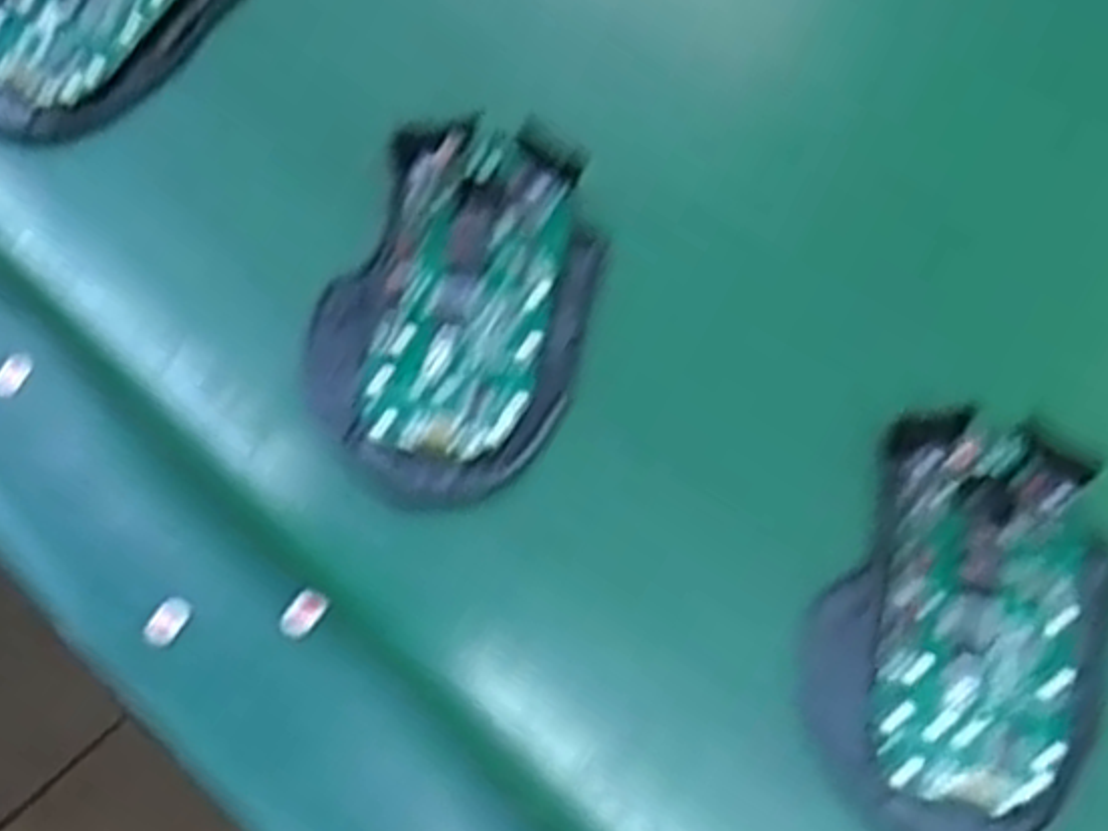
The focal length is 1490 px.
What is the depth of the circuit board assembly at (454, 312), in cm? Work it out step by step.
Edges: (459, 117), (459, 507)
True span ≈ 11.1 cm
Span in the image = 507 − 117 = 390 px
Depth = focal length × true span / span in the image = 1490 × 11.1 / 390 = 42.4 cm
